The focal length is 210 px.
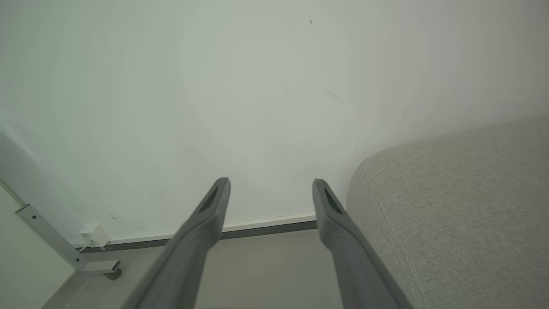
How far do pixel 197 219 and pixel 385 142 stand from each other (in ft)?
1.870

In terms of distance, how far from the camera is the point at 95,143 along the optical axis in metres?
0.647

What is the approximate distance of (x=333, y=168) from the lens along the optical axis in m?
0.598

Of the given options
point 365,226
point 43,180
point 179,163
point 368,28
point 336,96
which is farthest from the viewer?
point 43,180

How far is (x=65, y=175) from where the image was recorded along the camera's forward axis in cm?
73.5

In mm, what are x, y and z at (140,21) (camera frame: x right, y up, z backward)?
(-300, 343, -459)

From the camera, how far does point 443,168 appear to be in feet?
0.970

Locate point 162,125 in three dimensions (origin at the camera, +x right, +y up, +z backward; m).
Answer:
(-0.312, 0.133, -0.589)

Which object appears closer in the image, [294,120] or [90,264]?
[294,120]

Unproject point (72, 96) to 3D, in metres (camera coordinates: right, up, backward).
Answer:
(-0.571, 0.216, -0.573)

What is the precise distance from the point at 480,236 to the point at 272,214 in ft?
1.859

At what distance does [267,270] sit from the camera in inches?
25.51

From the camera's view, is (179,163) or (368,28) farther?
(179,163)

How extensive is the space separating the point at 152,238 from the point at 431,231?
938 mm

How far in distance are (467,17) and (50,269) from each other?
1.371 m

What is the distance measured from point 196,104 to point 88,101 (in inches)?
12.74

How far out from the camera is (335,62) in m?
0.458

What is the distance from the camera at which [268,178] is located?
0.643 meters

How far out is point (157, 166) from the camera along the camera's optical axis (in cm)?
66.5

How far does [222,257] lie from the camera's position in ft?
2.427

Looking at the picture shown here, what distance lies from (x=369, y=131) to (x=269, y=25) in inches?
13.49

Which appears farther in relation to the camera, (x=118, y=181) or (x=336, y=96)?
(x=118, y=181)

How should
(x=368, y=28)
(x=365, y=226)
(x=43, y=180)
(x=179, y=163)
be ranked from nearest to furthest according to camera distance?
(x=365, y=226), (x=368, y=28), (x=179, y=163), (x=43, y=180)
